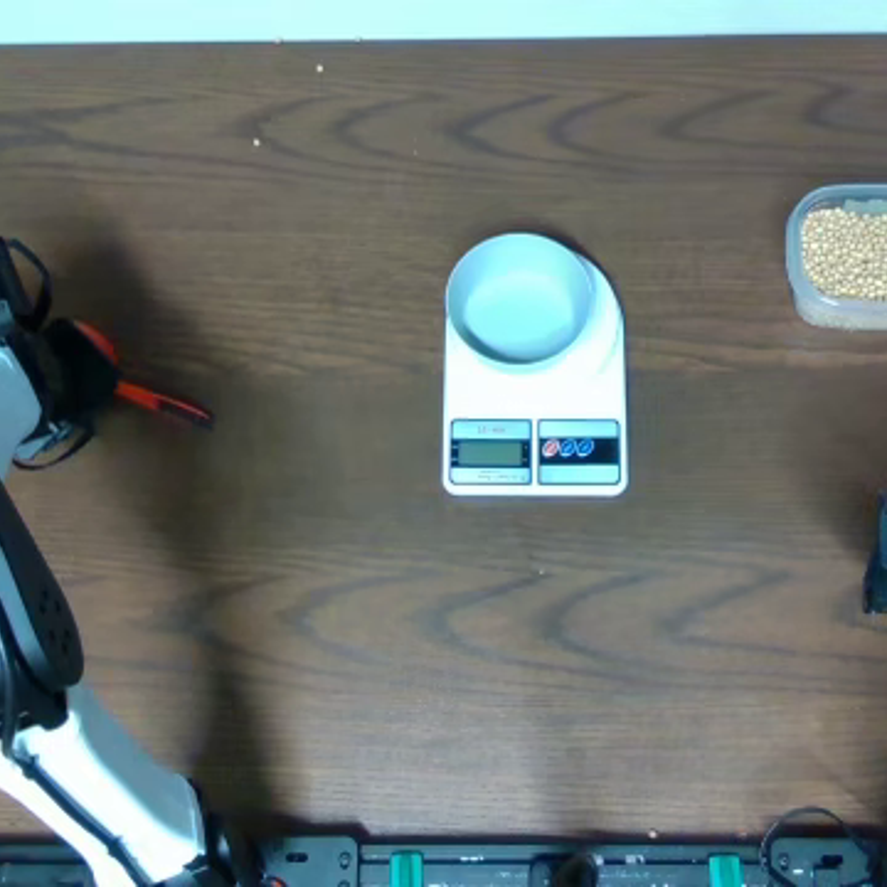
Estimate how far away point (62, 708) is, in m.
0.532
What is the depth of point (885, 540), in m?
0.729
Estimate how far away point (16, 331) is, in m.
0.707
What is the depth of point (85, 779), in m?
0.578
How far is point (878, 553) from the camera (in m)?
0.723
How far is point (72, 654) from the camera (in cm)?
53.7
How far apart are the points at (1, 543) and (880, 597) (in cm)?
51.5
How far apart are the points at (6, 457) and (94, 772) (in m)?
0.178
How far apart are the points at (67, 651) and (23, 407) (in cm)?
19.8
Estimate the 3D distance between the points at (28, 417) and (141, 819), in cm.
24.4
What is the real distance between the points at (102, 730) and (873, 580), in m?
0.471
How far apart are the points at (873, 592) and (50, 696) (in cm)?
48.6
